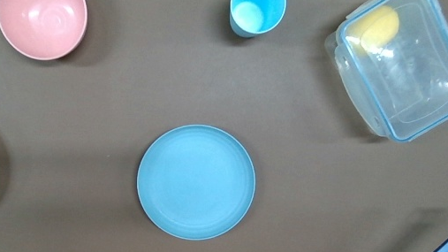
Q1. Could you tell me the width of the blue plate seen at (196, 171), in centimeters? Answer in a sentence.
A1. Edge to edge, the blue plate seen at (196, 171) spans 20 cm.

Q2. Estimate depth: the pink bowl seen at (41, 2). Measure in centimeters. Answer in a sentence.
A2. The range from the camera to the pink bowl seen at (41, 2) is 54 cm.

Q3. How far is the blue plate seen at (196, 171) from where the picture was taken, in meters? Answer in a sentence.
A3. The blue plate seen at (196, 171) lies at roughly 0.59 m from the camera.

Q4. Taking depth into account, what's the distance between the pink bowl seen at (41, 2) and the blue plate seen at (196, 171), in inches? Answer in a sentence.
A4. The blue plate seen at (196, 171) lies at a distance from the pink bowl seen at (41, 2) of about 14 in.

